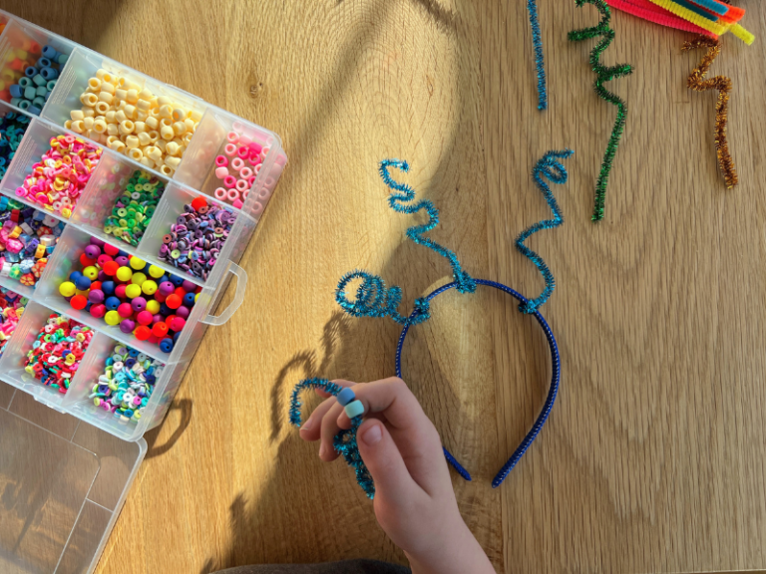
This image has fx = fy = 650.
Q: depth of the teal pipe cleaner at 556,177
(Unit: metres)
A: It's about 0.442 m away.
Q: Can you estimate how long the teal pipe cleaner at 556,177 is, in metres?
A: 0.110 m, roughly.
